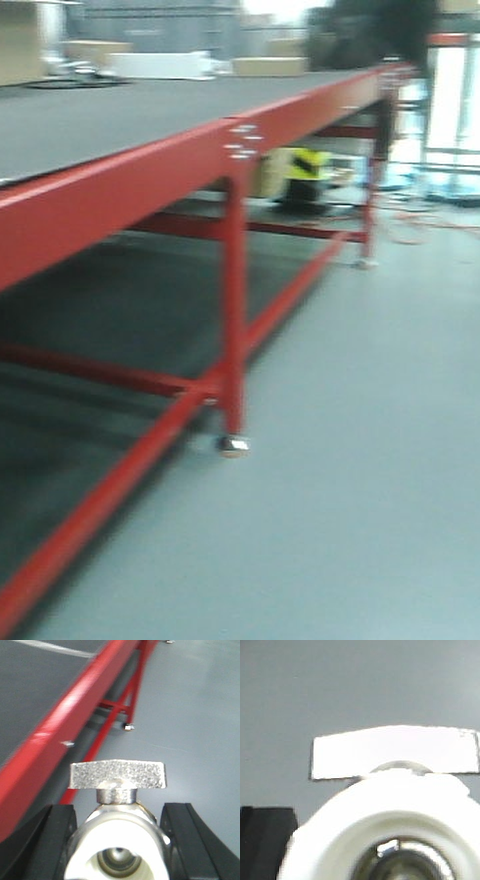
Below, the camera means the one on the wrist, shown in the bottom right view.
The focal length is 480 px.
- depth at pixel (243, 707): 129.2 cm
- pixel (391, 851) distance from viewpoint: 11.2 cm
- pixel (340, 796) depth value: 11.7 cm
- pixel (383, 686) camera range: 131.7 cm
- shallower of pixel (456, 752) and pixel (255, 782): pixel (456, 752)
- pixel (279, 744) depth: 122.3 cm
